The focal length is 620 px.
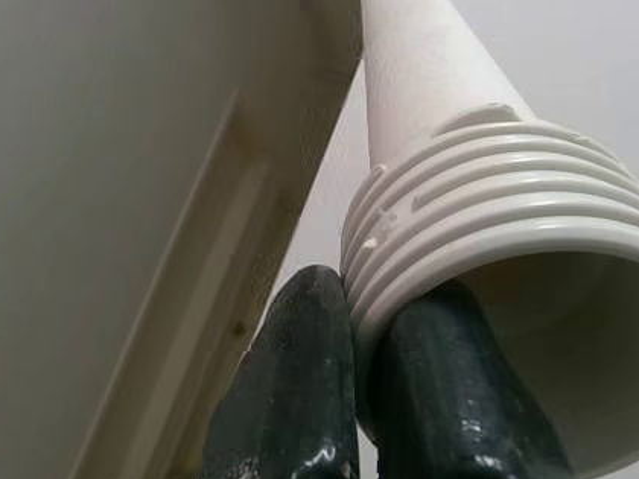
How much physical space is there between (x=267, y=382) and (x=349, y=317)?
1.3 centimetres

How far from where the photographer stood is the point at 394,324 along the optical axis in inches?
2.87

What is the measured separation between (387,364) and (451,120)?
0.045 m

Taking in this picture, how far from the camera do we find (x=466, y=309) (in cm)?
7.0

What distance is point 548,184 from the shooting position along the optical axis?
76 mm

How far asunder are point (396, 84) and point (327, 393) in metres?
0.087

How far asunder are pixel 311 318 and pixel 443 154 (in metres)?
0.031

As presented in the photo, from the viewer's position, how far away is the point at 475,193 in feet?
0.249

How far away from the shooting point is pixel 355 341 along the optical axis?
3.02 inches

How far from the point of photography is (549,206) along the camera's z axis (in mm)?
72

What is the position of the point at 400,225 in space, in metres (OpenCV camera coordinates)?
(0.010, -0.002, 0.078)

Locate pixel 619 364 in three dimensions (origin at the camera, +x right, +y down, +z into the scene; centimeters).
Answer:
(4.4, 1.8, 9.2)

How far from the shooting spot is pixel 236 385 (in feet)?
0.226

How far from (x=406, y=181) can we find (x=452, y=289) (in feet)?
0.059

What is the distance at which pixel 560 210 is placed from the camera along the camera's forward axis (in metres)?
0.072

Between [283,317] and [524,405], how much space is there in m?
0.028

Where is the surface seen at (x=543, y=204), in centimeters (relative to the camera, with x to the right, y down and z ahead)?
(2.6, -0.4, 7.2)

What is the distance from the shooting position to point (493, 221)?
0.072 meters
